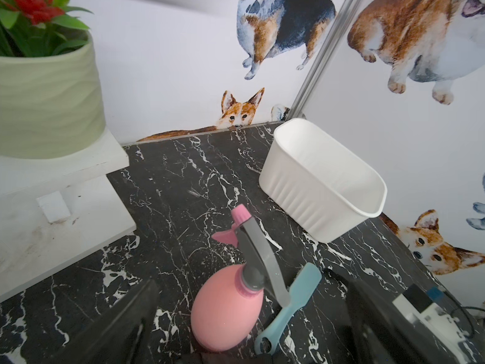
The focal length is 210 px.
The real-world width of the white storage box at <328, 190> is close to 20.8 cm.
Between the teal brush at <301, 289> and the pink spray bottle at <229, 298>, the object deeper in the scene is the teal brush.
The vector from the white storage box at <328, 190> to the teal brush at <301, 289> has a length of 16.4 cm.
